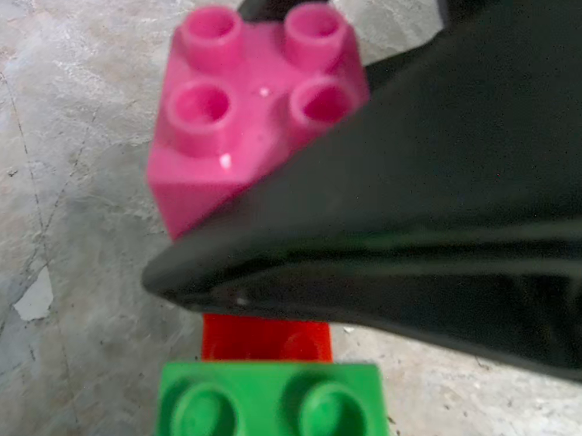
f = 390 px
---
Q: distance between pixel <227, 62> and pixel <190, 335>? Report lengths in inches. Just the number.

4.7

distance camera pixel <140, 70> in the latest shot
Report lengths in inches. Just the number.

8.8

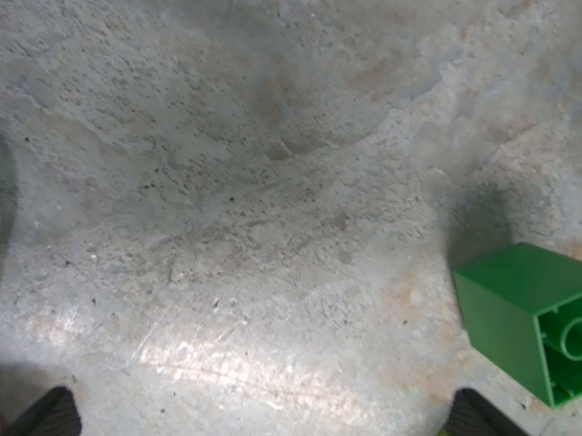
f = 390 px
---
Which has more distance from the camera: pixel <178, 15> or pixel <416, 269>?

pixel <416, 269>

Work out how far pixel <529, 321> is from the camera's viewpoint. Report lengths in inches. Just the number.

5.1

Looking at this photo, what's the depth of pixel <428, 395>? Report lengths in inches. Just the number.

6.9

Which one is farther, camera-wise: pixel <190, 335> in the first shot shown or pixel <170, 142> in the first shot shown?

pixel <190, 335> in the first shot shown

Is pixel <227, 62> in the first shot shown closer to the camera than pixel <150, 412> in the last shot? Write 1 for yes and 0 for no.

1

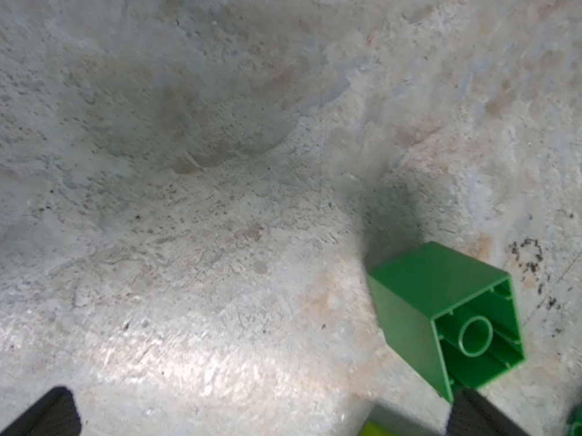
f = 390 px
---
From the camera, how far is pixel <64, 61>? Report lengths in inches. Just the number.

4.6

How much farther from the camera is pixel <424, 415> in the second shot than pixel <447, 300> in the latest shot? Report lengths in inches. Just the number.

1.7

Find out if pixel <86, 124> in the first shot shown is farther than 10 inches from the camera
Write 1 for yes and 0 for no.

0

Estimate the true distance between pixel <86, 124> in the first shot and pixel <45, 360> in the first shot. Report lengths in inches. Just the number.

4.5

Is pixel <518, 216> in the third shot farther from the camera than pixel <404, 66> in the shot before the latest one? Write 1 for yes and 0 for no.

1

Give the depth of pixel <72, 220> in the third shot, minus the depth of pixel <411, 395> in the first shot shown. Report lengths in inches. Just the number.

-0.9

